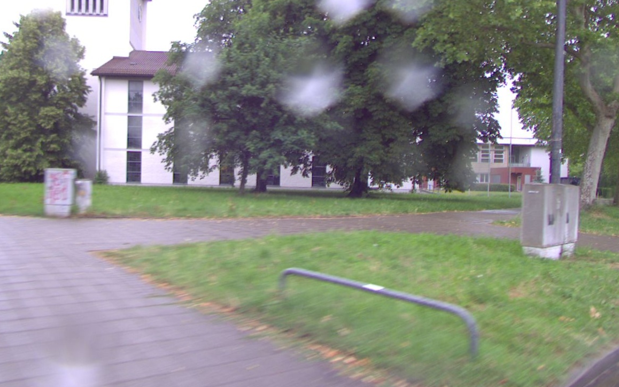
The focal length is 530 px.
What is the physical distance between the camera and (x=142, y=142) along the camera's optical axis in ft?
147

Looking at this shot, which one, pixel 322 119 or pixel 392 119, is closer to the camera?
pixel 322 119

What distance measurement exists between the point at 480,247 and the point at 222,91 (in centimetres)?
1259

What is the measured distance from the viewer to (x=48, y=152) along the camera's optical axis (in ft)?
142

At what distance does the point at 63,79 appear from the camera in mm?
44334

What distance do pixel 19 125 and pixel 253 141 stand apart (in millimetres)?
30969

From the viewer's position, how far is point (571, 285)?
24.0 ft

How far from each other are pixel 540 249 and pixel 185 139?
28.9 m

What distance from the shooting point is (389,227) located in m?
12.7

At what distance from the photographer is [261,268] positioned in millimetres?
6778

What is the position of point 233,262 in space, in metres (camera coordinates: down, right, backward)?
(0.86, -0.99, -6.81)

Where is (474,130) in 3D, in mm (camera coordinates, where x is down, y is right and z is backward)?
(-2947, 7833, -26825)

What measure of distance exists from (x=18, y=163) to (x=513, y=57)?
3775 cm

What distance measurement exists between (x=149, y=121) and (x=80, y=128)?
25.9 feet

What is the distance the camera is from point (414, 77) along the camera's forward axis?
25.4m

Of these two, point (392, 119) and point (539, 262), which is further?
point (392, 119)

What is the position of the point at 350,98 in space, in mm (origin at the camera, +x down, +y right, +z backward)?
(-4075, 1773, -23988)

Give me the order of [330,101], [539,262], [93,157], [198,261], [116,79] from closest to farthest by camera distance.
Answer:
[198,261], [539,262], [330,101], [116,79], [93,157]

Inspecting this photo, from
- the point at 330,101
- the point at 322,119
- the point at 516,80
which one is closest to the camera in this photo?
the point at 322,119

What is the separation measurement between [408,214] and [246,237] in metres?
9.37

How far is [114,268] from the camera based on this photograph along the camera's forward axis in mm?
6362

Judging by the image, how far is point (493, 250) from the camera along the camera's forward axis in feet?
30.7

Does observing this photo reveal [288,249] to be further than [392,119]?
No
